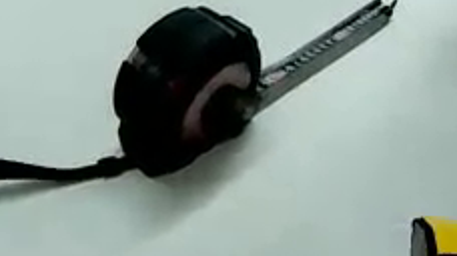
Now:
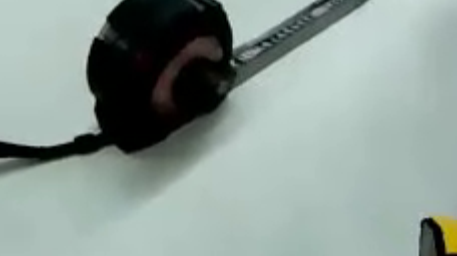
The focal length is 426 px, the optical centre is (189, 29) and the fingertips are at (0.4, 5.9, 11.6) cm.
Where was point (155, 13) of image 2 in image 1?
[187, 39]
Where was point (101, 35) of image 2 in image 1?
[130, 58]
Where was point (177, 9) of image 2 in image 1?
[209, 35]
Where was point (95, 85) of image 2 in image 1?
[120, 108]
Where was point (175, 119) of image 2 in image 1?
[201, 144]
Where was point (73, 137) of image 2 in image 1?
[96, 159]
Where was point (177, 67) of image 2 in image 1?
[207, 94]
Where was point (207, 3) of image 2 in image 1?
[238, 28]
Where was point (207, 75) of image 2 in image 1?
[235, 101]
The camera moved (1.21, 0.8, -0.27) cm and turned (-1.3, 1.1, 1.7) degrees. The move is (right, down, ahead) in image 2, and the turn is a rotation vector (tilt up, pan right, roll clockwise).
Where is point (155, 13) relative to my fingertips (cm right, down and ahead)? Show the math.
Same point in image 1: (187, 39)
Lens distortion: small
Corrected for the turn = (187, 39) rotated by (1.3, -1.1, -1.7) degrees = (179, 30)
Parallax in x = 179 - 155 = 24 px
Pixels from centre = 179 - 189 = -10 px
Depth = (focal length * move right - pixels from centre * move ahead) / parallax = (426 * 1.21 - (-10) * (-0.27)) / 24 = (515.46 - 2.7) / 24 = 512.76 / 24 = 21.4 cm
Right of the camera = (x - centre x) * depth / focal length = (155 - 189) * 21.4 / 426 = -1.7 cm
Down from the camera = (y - centre y) * depth / focal length = (13 - 29) * 21.4 / 426 = -0.8 cm
From the fingertips = (right, down, depth) - fingertips = (-1.7, -0.8, 21.4) - (0.4, 5.9, 11.6) = (-2.1, -6.7, 9.8) cm
Between the fingers? no
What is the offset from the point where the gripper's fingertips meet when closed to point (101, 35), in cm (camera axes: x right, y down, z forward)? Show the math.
Same point in image 1: (130, 58)
Lens distortion: too large to triangulate
Depth by eye: about 21.7 cm
Right of the camera = (x - centre x) * depth / focal length = (101 - 189) * 21.7 / 426 = -4.5 cm
Down from the camera = (y - centre y) * depth / focal length = (35 - 29) * 21.7 / 426 = 0.3 cm
From the fingertips = (right, down, depth) - fingertips = (-4.5, 0.3, 21.7) - (0.4, 5.9, 11.6) = (-4.9, -5.6, 10.1) cm
Between the fingers? no
